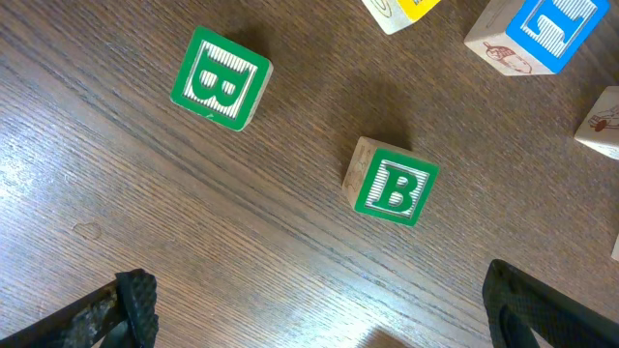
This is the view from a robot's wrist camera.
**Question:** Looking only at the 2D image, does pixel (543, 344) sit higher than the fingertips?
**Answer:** no

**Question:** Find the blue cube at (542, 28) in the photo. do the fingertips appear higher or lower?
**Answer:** lower

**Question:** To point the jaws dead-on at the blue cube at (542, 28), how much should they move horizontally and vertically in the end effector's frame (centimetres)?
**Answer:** right 9.1 centimetres; up 7.0 centimetres

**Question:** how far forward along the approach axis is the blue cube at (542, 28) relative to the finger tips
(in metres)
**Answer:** around 0.064 metres

